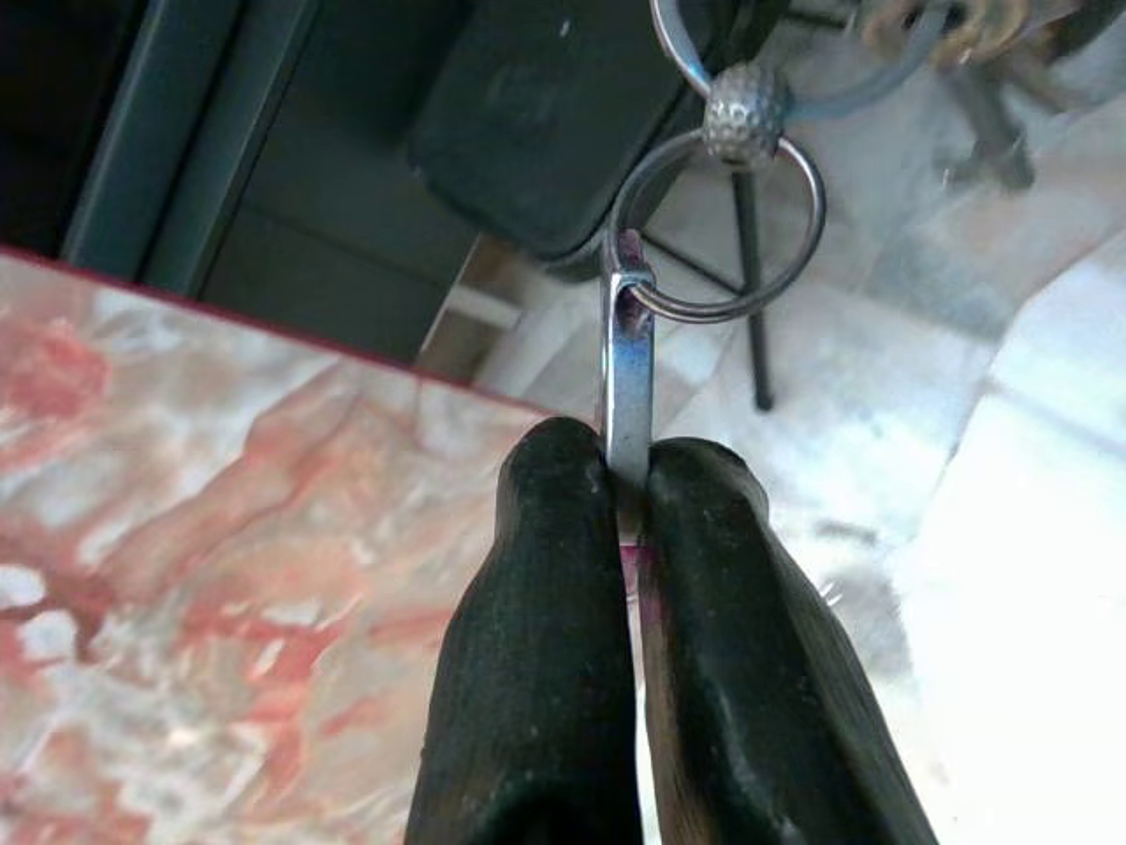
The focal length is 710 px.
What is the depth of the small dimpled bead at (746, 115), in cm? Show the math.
True span ~ 1.1 cm
Opposite edges: (705, 106), (782, 124)
Span in the image = sqrt((782 - 705)**2 + (124 - 106)**2) = 79 px
Distance = focal length * true span / span in the image = 710 * 1.1 / 79 = 9.9 cm
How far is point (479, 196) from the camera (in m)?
0.803
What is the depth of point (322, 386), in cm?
36.5
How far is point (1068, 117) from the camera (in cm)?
76.6
